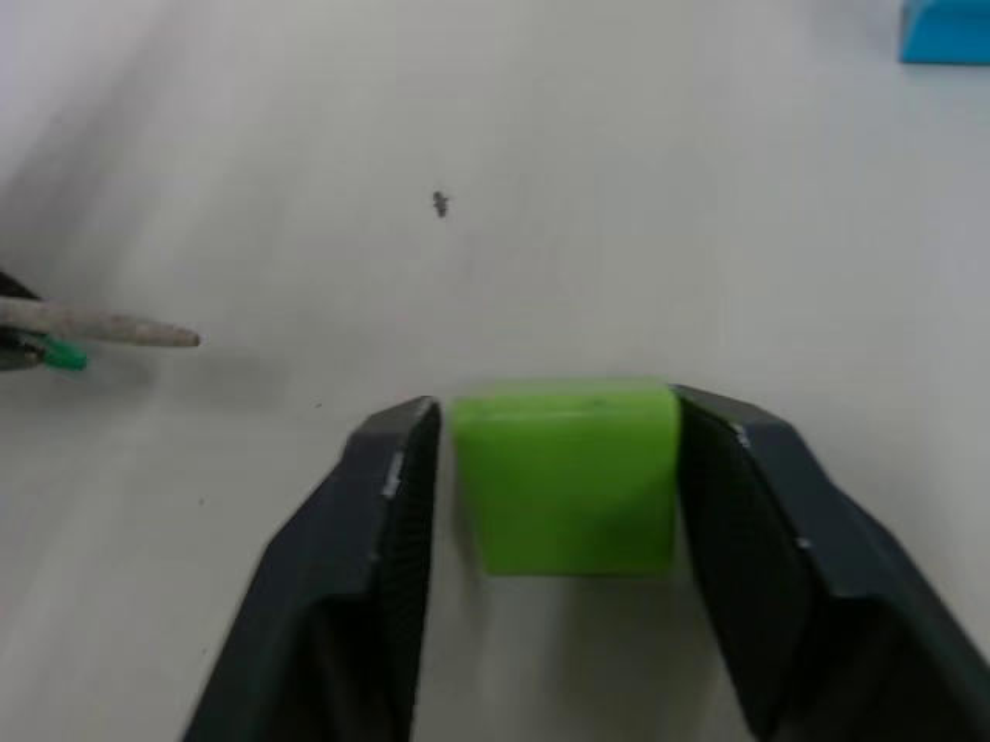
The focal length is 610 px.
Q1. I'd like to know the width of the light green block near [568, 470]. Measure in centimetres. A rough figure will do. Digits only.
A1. 3

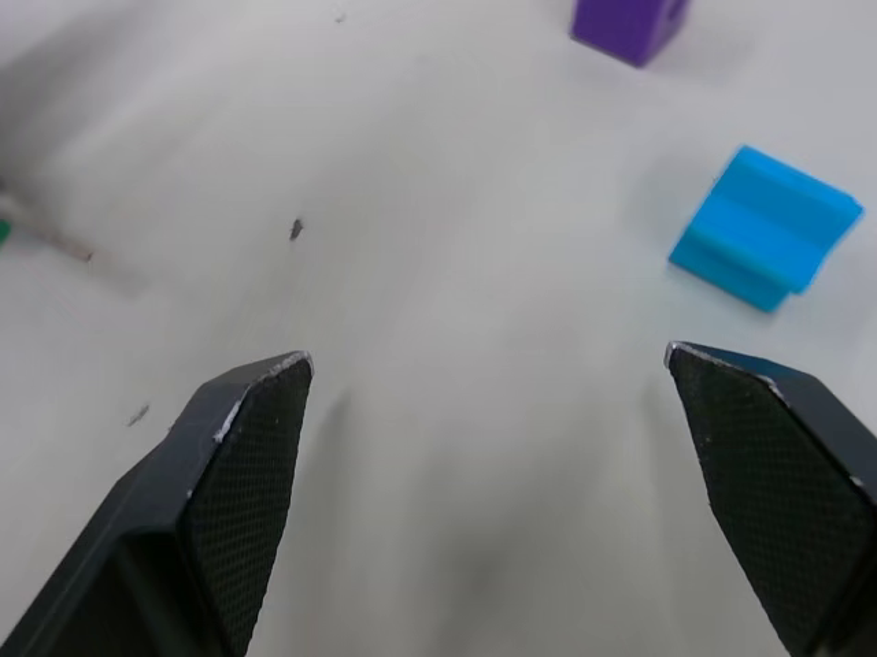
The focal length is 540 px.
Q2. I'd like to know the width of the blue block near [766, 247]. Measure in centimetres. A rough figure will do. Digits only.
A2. 3

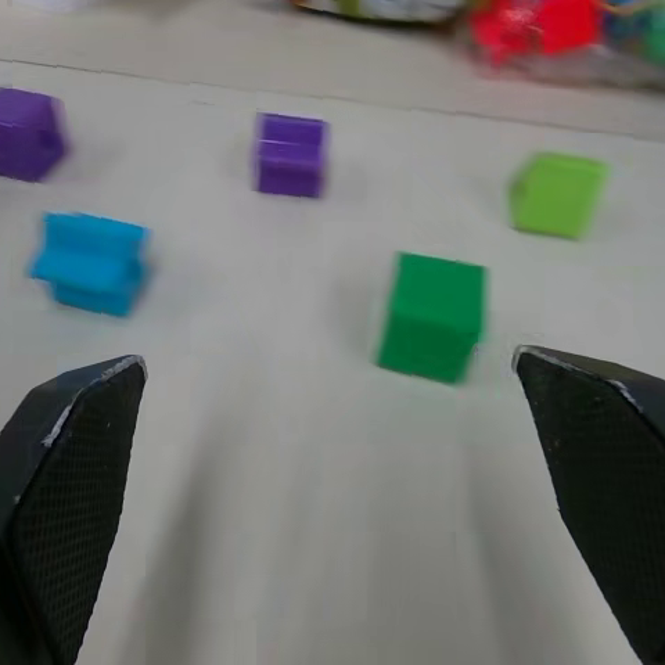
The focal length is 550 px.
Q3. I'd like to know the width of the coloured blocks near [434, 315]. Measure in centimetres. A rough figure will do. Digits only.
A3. 3

